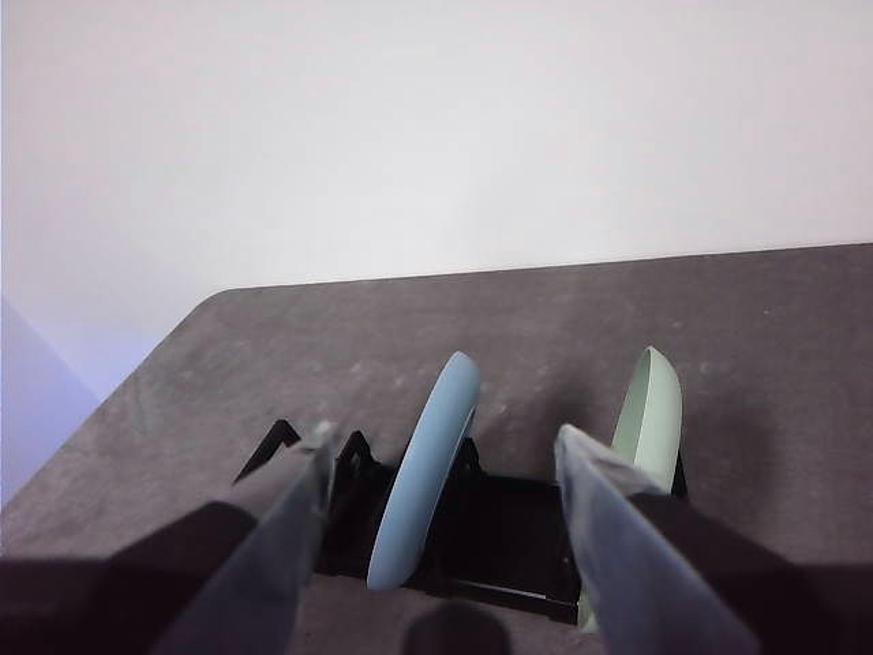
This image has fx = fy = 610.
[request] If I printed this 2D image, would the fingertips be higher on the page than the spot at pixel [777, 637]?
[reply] yes
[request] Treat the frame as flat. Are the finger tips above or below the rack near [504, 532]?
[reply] above
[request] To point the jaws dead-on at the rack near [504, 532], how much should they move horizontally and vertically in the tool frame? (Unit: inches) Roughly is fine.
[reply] right: 2 in and down: 12 in
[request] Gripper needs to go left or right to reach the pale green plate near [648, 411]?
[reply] right
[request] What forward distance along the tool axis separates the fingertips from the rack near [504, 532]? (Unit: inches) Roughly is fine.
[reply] approximately 13 in
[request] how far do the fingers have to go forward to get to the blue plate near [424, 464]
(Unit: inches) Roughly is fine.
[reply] approximately 9 in
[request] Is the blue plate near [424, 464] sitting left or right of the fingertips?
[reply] left
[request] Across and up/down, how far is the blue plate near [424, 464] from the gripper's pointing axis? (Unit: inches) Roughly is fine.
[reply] left: 1 in and down: 6 in
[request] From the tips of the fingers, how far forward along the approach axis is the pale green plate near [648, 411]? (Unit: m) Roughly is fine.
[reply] approximately 0.20 m
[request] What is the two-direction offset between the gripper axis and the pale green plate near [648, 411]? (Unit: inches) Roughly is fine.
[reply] right: 5 in and down: 4 in
